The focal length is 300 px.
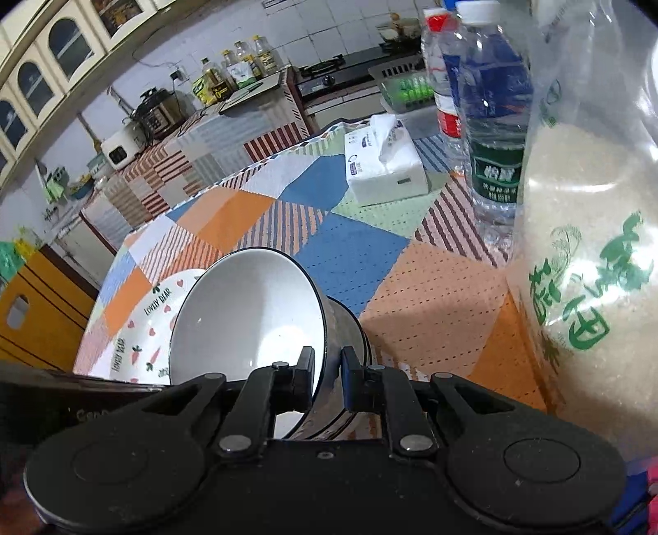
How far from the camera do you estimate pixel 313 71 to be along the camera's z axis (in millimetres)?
1191

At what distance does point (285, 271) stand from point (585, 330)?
6.20 inches

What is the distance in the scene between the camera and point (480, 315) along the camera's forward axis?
24.2cm

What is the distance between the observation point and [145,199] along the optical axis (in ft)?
4.476

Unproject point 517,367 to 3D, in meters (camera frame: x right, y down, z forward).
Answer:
(0.153, 0.064, 0.203)

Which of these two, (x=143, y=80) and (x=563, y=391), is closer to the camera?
(x=563, y=391)

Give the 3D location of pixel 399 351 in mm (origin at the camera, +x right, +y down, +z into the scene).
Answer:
(64, 56, 253)

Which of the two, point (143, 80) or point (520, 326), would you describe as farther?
point (143, 80)

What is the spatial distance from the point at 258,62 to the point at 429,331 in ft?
5.283

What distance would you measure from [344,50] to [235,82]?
598 millimetres

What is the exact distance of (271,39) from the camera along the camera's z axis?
118.7cm

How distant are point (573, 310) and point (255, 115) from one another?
52.48 inches

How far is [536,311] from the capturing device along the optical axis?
0.133 metres

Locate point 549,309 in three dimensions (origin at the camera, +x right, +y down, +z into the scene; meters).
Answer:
(0.109, 0.011, 0.119)

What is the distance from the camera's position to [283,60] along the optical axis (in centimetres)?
128.7

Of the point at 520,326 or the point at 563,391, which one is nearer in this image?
the point at 563,391

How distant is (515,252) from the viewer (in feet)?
0.618

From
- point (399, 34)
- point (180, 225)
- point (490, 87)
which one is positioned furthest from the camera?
point (399, 34)

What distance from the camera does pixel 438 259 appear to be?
293mm

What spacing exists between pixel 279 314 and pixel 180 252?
15.74 inches

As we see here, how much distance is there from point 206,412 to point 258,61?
66.99 inches

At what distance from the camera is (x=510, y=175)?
0.641ft

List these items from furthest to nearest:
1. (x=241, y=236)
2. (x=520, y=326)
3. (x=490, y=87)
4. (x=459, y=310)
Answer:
1. (x=241, y=236)
2. (x=459, y=310)
3. (x=520, y=326)
4. (x=490, y=87)
